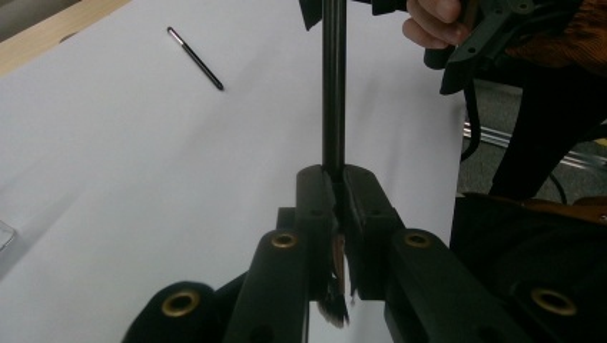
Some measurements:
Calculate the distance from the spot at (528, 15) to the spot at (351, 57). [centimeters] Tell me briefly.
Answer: Roughly 27.0 centimeters in a straight line.
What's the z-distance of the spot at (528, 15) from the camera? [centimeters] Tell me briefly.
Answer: 14.7 centimeters or so.
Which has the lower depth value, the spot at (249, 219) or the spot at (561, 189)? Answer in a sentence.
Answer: The spot at (249, 219) is nearer the lens.
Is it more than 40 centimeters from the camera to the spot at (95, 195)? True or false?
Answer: false
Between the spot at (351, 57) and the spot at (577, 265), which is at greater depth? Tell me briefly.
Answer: Farther: the spot at (351, 57)
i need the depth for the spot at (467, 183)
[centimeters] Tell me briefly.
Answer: About 119.2 centimeters from the camera.
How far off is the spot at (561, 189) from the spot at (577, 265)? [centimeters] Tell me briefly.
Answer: About 116.3 centimeters.
